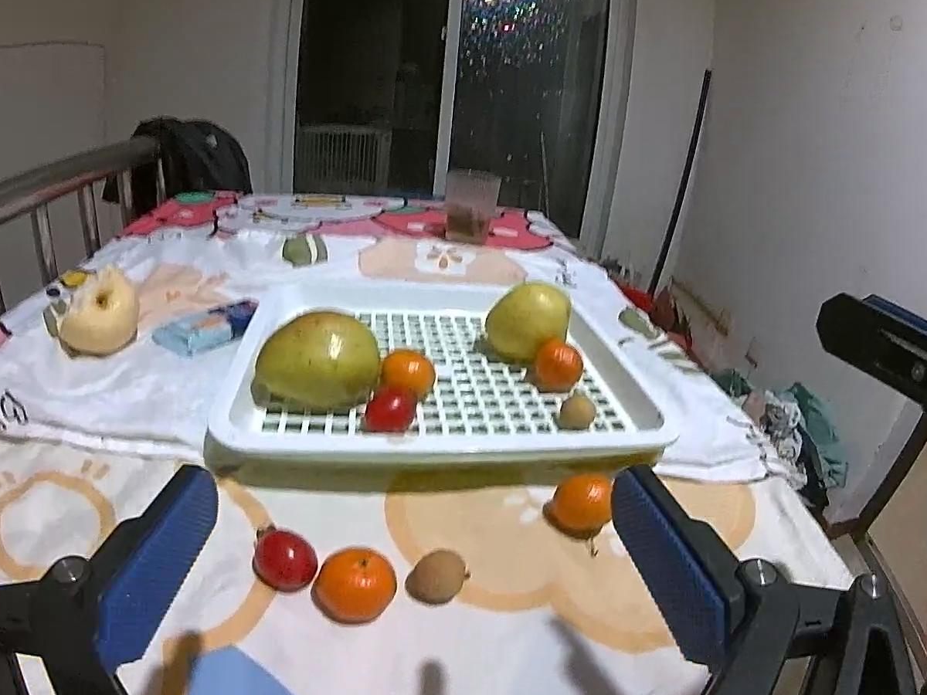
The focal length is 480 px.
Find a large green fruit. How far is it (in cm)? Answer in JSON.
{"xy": [319, 361], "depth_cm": 29.6}
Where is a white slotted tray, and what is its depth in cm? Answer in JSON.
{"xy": [482, 414], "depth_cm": 33.5}
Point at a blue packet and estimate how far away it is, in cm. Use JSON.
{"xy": [195, 333], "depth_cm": 38.6}
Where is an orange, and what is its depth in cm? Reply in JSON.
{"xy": [353, 588], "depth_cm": 18.9}
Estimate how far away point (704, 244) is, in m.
1.866
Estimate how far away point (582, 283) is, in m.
0.628
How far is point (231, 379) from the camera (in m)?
0.307
